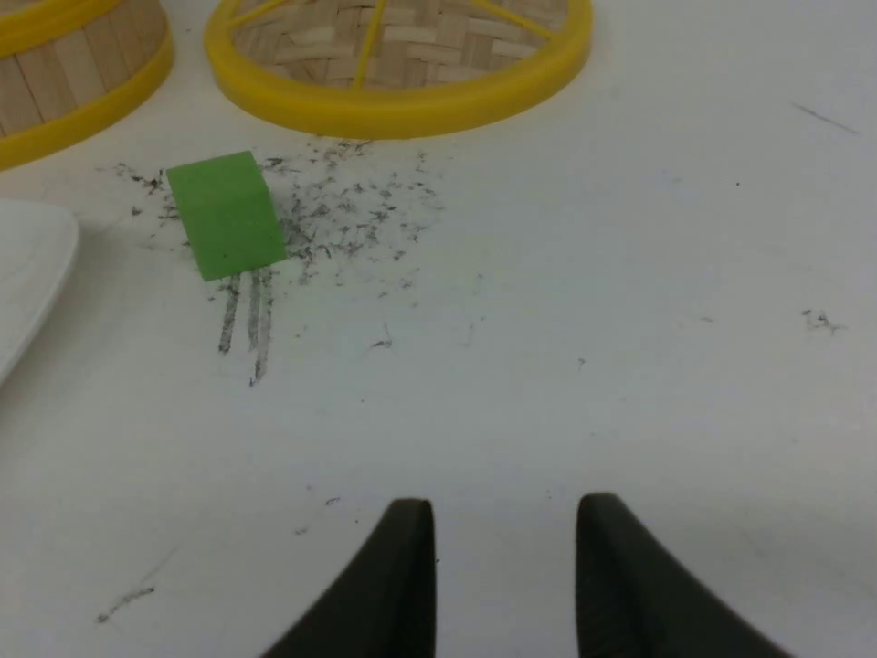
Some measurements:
Could you tell me whether the cube would fit into a gap 7 cm wide? Write 1 for yes and 0 for no.
1
